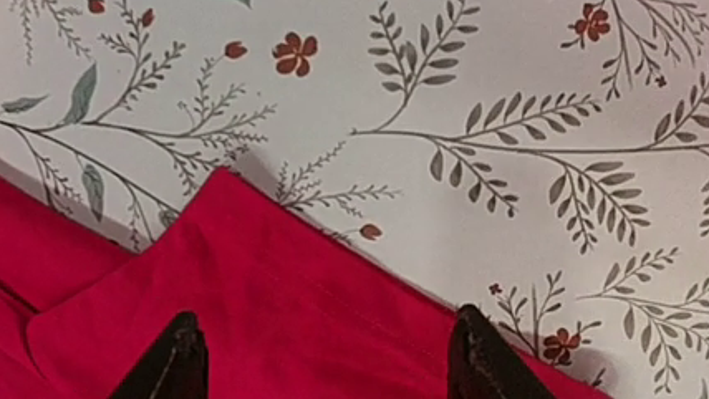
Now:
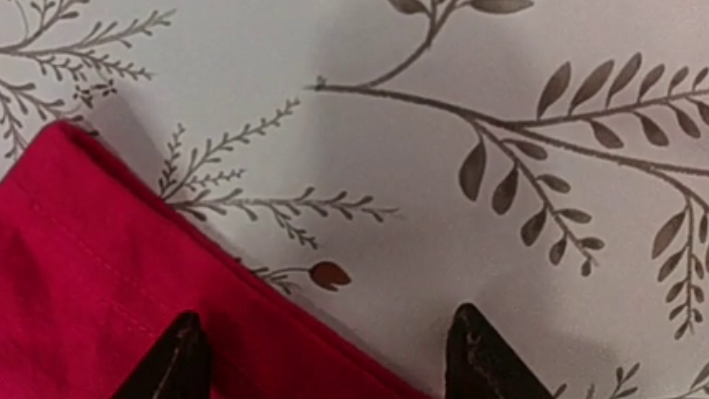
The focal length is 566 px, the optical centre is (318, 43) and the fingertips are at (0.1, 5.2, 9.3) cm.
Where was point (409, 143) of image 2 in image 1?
[402, 155]
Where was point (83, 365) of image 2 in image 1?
[236, 302]
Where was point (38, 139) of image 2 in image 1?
[210, 179]
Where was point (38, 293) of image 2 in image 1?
[212, 265]
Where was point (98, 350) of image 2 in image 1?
[245, 291]
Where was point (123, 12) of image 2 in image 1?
[248, 108]
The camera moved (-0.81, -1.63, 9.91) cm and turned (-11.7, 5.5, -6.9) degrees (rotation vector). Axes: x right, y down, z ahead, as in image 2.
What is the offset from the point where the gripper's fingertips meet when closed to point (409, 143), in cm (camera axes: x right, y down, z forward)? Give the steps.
Match in image 1: (402, 155)
Lens distortion: small
Corrected for the turn = (402, 155) rotated by (11.7, -5.5, 6.9) degrees = (339, 43)
Shift in y = 43 - 143 = -100 px
Pixels from centre = 43 - 43 = 0 px
Depth = (focal length * move down - pixels from centre * move ahead) / shift = (566 * (-1.63) - 0 * 9.91) / (-100) = (-922.58 - 0) / (-100) = -922.58 / (-100) = 9.2 cm
Right of the camera = (x - centre x) * depth / focal length = (409 - 318) * 9.2 / 566 = 1.5 cm
Down from the camera = (y - centre y) * depth / focal length = (143 - 43) * 9.2 / 566 = 1.6 cm
Offset = (right, down, depth) - fingertips = (1.5, 1.6, 9.2) - (0.1, 5.2, 9.3) = (1.4, -3.6, -0.1) cm
Between the fingers? no
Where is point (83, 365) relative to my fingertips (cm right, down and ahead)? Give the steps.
Match in image 1: (236, 302)
Lens distortion: too large to triangulate
Depth: about 9.3 cm
Right of the camera: about -4.6 cm
Down from the camera: about 6.4 cm
Offset = (right, down, depth) - fingertips = (-4.6, 6.4, 9.3) - (0.1, 5.2, 9.3) = (-4.7, 1.2, 0.0) cm
Between the fingers? maybe
